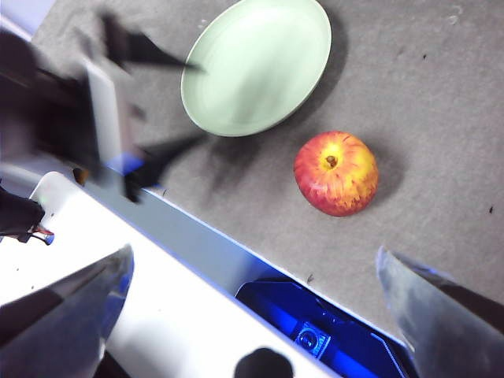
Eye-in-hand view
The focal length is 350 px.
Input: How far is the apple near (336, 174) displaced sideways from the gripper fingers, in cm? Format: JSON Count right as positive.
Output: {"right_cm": 6.4}
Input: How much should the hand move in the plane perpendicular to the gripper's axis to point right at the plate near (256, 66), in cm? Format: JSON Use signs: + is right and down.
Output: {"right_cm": -0.2, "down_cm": -5.3}
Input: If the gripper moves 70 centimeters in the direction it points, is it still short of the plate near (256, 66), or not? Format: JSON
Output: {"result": false}
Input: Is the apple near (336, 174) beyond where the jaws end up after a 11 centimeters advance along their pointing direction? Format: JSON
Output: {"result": true}
